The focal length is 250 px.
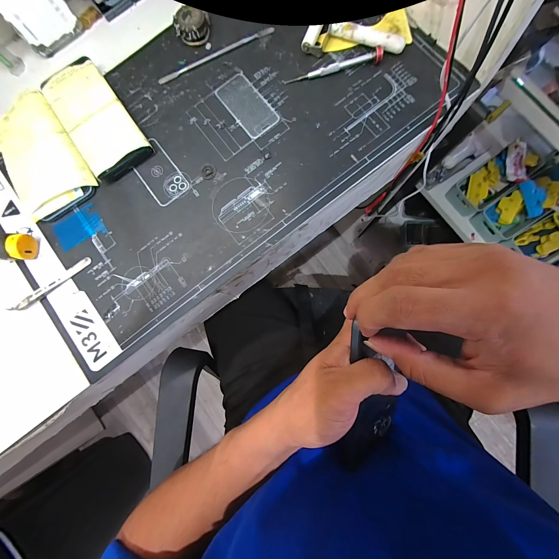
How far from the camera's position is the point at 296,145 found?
31.6 cm

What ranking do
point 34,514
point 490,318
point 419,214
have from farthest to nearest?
point 419,214, point 34,514, point 490,318

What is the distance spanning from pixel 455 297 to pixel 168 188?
12.88 inches

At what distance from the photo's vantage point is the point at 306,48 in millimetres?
318

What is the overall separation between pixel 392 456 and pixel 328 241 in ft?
2.979

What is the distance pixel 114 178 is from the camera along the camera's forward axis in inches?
12.72

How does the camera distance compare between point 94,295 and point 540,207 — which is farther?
point 540,207

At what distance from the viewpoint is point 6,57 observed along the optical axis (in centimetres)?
33.7

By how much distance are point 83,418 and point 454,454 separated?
3.831 feet

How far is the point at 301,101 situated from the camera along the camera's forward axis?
12.64 inches

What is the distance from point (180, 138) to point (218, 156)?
5.8cm

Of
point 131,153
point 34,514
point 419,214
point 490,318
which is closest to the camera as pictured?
point 490,318

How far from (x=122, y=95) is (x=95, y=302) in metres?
0.279

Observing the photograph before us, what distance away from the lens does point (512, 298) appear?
0.378ft

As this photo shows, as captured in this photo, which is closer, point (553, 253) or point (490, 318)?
point (490, 318)

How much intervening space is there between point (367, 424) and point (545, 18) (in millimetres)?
766

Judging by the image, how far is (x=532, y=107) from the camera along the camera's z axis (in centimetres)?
47.9

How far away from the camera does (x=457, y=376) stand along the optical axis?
0.142 meters

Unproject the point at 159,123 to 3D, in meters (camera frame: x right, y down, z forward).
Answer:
(-0.159, -0.207, 0.331)

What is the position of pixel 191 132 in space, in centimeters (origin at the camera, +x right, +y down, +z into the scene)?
(-11.4, -19.1, 32.7)

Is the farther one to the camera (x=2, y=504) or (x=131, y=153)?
(x=2, y=504)

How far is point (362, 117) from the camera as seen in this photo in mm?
314

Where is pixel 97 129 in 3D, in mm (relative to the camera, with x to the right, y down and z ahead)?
(-227, -186, 311)
